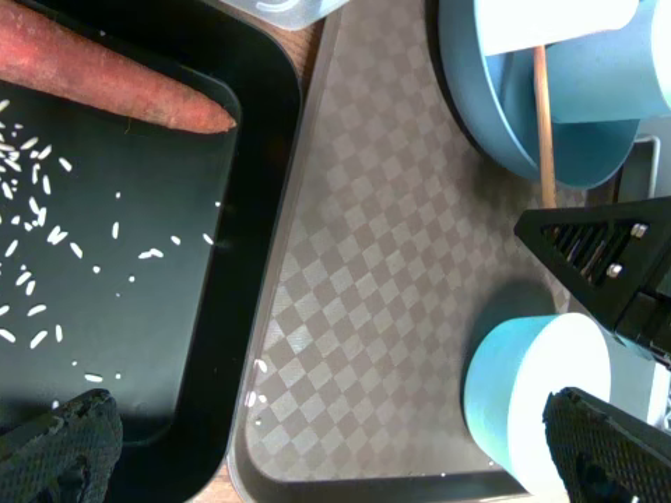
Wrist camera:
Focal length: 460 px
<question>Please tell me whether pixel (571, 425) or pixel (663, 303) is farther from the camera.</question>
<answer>Pixel (663, 303)</answer>
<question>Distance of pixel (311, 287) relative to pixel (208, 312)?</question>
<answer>57 millimeters</answer>
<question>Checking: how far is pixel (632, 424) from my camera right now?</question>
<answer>77 millimeters</answer>
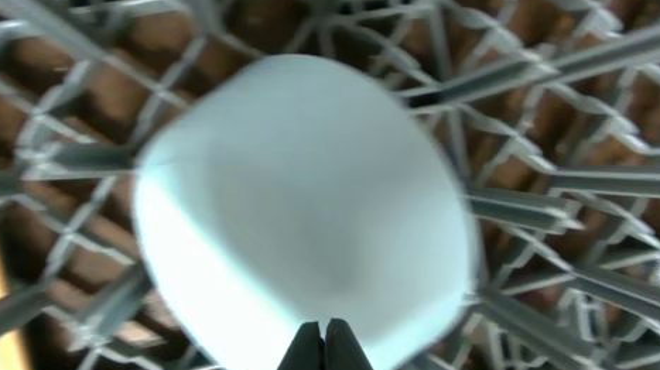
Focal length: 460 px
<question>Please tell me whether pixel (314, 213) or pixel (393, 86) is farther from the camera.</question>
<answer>Pixel (393, 86)</answer>
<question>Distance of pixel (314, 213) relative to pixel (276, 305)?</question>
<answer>30 millimeters</answer>
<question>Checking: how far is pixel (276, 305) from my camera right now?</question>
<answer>138 millimeters</answer>
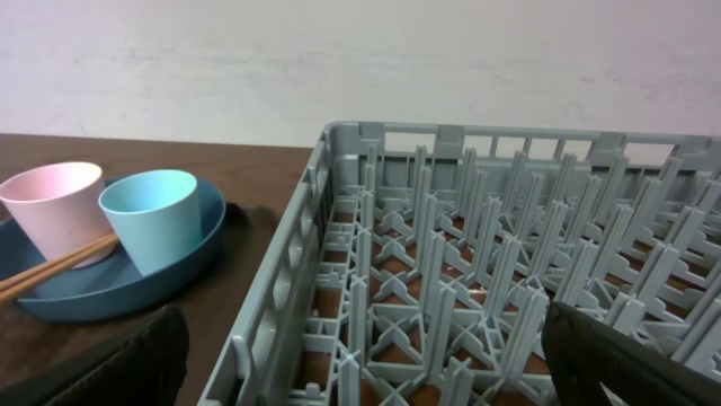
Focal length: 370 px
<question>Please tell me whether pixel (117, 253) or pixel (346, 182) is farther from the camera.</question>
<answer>Pixel (346, 182)</answer>
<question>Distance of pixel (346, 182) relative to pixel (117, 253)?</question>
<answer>264 millimeters</answer>
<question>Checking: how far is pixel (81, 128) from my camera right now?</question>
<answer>654 millimeters</answer>
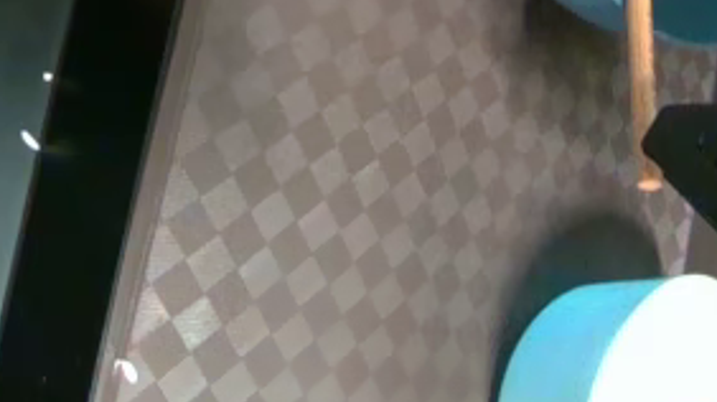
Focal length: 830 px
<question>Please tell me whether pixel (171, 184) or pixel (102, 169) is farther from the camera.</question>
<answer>Pixel (171, 184)</answer>
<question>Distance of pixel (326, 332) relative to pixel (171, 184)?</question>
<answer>73 millimeters</answer>
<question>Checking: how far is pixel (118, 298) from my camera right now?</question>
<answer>177 millimeters</answer>
